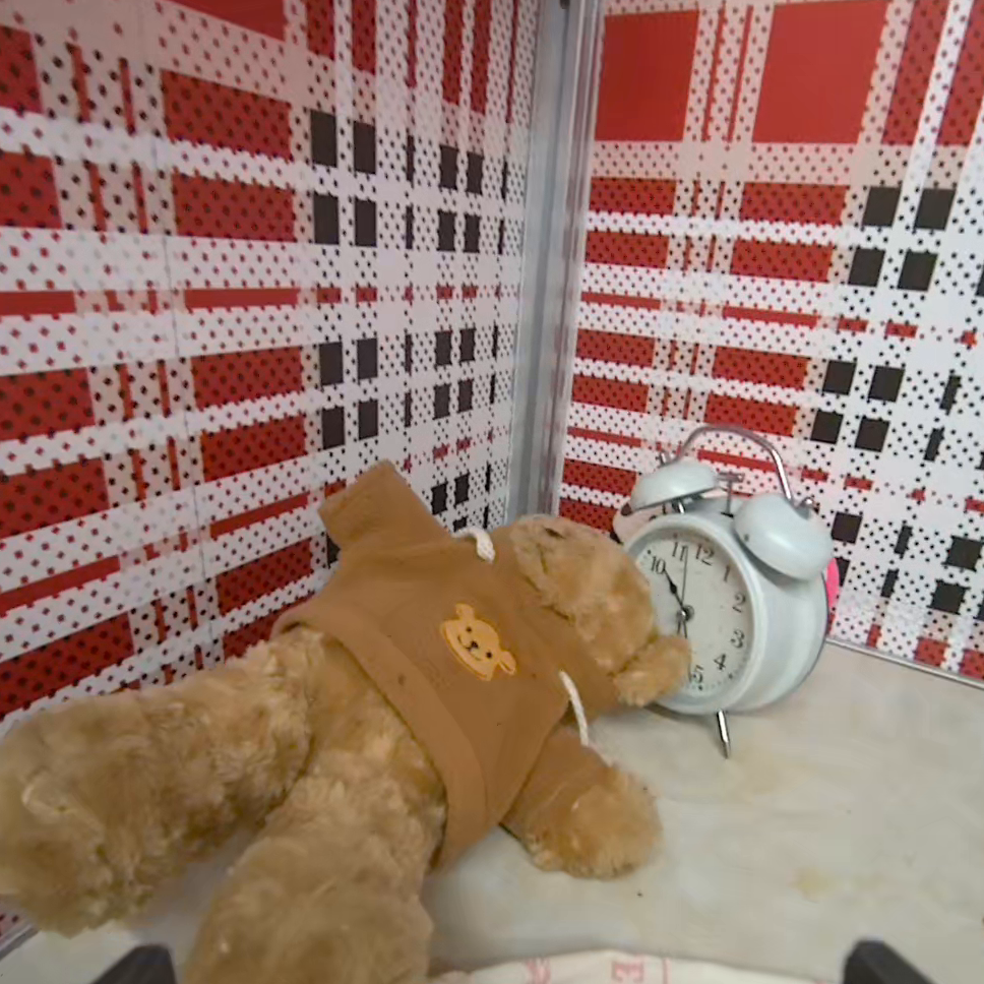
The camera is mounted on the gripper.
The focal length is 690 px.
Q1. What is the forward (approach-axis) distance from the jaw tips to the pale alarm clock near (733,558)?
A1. Looks like 248 mm.

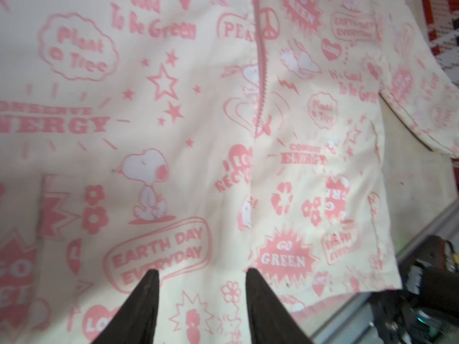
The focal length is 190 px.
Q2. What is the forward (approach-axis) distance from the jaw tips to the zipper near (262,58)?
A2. Looks like 143 mm.

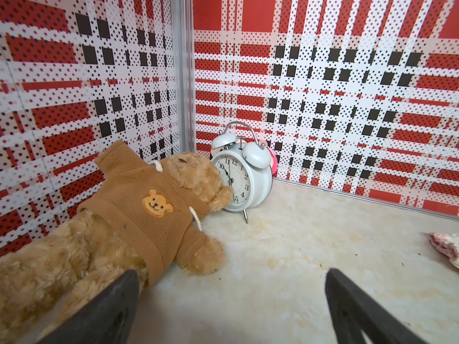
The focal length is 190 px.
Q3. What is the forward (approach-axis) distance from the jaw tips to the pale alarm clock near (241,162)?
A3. Looks like 216 mm.

